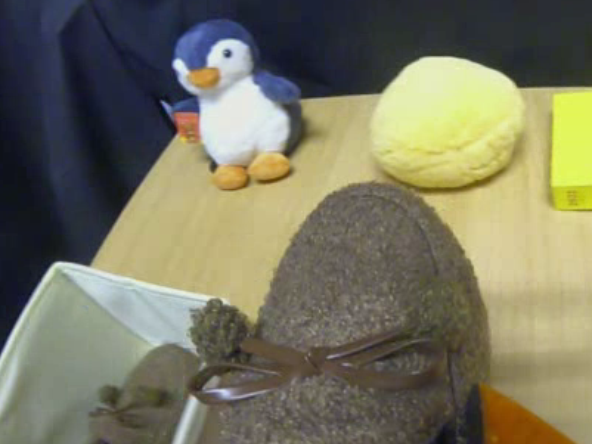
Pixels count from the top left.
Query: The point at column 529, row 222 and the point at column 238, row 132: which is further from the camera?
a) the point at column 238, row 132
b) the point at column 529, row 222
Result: a
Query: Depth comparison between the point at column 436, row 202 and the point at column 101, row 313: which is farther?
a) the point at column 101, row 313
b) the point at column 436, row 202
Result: b
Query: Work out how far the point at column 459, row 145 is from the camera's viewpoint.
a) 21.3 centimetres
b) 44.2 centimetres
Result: b
